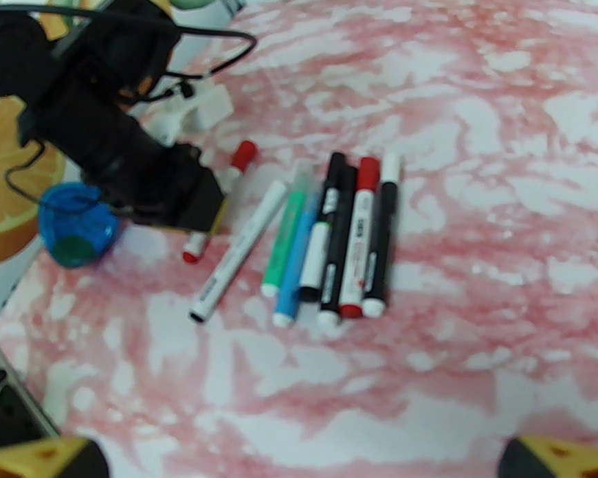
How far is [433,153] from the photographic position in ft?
1.242

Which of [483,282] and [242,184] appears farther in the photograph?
[242,184]

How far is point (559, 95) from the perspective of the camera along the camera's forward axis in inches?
14.03

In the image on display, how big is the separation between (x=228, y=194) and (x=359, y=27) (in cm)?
29.2

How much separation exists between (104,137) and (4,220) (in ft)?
1.396

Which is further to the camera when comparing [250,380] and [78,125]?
[250,380]

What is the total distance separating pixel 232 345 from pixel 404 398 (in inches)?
5.61

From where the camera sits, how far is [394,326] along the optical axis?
1.004 ft

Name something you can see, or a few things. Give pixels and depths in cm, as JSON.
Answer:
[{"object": "counter", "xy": [510, 193], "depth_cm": 32.5}]

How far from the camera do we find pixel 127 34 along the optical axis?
28.1 centimetres

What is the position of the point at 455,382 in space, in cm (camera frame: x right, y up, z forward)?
(9.8, -9.0, 26.6)

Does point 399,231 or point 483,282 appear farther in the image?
point 399,231

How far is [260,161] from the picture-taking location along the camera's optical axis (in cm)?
46.6

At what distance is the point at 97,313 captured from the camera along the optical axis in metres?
0.440

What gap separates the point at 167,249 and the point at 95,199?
0.340ft

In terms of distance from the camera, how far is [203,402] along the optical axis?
331mm

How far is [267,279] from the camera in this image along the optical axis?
1.167 feet

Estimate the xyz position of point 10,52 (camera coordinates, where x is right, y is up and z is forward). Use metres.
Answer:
(-0.179, 0.117, 0.221)
